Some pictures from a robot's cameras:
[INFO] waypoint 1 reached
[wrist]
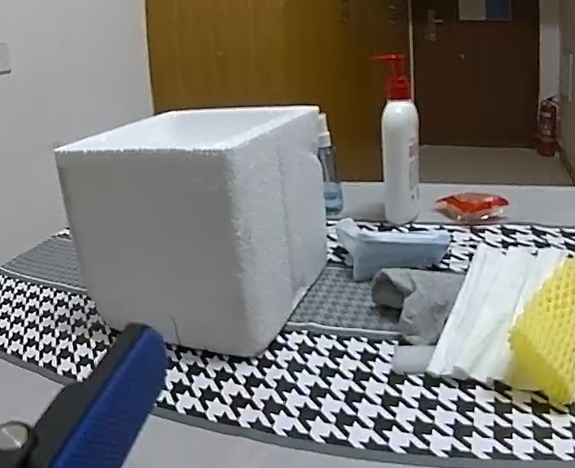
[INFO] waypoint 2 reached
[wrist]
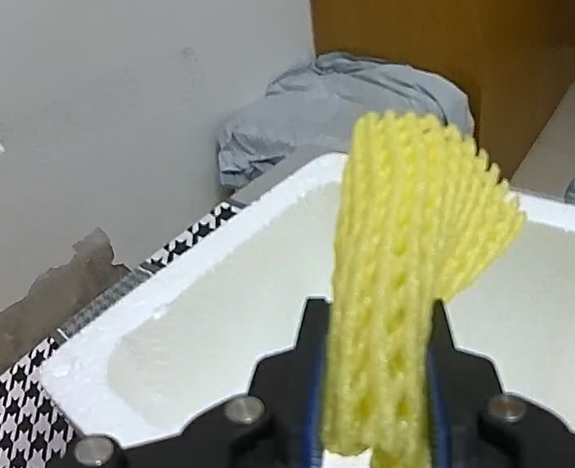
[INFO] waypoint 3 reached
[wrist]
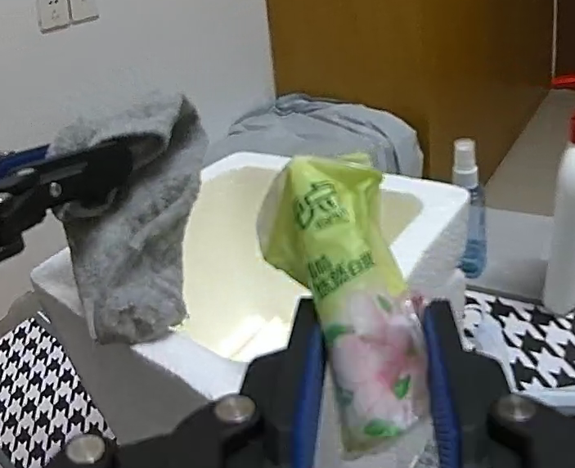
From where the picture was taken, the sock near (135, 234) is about 202 mm away.
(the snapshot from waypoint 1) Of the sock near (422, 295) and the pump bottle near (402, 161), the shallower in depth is the sock.
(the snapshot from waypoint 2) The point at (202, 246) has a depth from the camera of 206 mm.
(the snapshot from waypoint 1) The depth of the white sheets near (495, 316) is 331 mm.
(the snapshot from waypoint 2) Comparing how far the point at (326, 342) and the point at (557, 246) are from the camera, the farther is the point at (557, 246).
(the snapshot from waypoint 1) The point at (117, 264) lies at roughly 391 mm from the camera.
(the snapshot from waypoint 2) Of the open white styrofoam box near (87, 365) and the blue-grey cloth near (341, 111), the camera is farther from the blue-grey cloth.
